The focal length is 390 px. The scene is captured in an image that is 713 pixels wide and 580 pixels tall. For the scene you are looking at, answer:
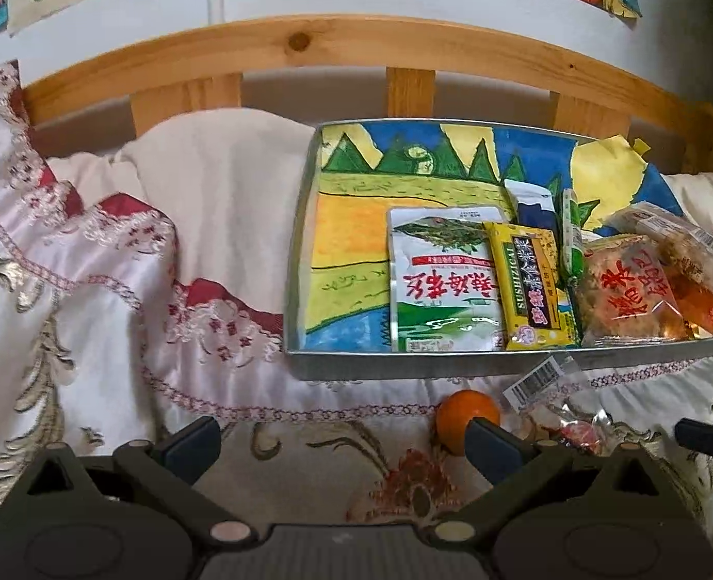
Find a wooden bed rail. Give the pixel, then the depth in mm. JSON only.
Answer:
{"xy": [300, 41], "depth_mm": 297}

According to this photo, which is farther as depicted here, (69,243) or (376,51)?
(376,51)

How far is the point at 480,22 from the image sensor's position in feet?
1.12

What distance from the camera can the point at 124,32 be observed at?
30.4 cm

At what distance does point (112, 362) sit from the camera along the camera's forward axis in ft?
0.53

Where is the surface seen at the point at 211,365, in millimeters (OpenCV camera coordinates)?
(-84, 43, 208)

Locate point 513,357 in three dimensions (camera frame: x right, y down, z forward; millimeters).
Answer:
(84, 35, 191)

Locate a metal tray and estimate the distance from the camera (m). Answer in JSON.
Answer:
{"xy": [297, 257], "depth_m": 0.246}

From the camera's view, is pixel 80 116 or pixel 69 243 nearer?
pixel 69 243

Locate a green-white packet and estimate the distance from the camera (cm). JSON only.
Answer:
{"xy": [443, 284], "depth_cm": 24.1}

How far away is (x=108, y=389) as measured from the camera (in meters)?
0.15

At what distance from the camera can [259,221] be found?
0.28 metres

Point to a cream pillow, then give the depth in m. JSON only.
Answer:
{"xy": [227, 175], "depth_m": 0.287}

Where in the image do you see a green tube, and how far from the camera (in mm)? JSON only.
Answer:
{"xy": [572, 238], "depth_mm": 238}

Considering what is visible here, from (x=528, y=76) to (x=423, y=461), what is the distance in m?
0.37

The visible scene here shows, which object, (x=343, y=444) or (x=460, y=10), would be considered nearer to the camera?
(x=343, y=444)

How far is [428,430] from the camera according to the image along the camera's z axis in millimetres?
182

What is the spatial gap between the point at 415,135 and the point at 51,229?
0.32 metres

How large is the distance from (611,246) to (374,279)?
0.18 metres

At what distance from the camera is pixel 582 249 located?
0.763ft

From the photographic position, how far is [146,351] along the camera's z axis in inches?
7.66

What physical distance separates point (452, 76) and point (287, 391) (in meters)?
0.33

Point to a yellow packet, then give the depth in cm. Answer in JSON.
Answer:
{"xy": [534, 290], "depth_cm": 22.4}
